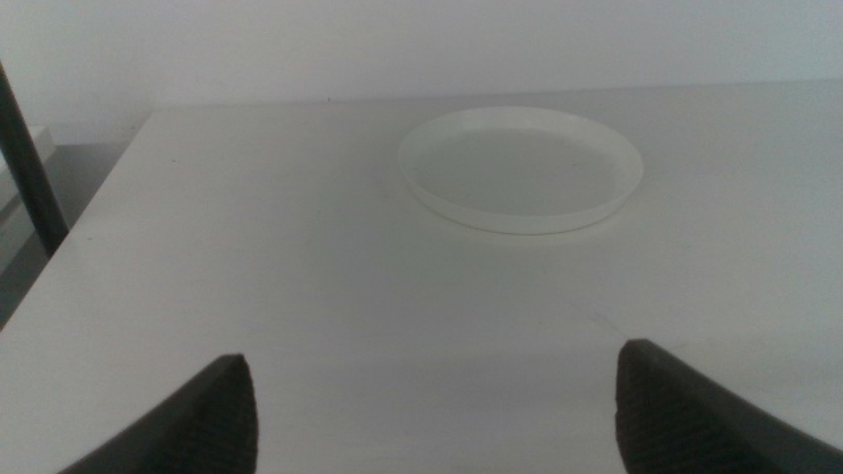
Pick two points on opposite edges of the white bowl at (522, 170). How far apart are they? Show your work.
Physical size ≈ 18.2 cm
Edge pixels: (402, 170), (642, 170)
Size in pixels = 642 - 402 = 240 px
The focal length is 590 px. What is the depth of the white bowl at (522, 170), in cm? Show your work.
Distance = focal length × physical size / size in pixels = 590 × 18.2 / 240 = 44.7 cm
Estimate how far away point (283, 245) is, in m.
0.400
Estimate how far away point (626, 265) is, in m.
0.376
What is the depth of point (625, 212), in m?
0.427
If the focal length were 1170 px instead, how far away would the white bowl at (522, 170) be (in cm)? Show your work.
Distance = focal length × physical size / size in pixels = 1170 × 18.2 / 240 = 88.7 cm
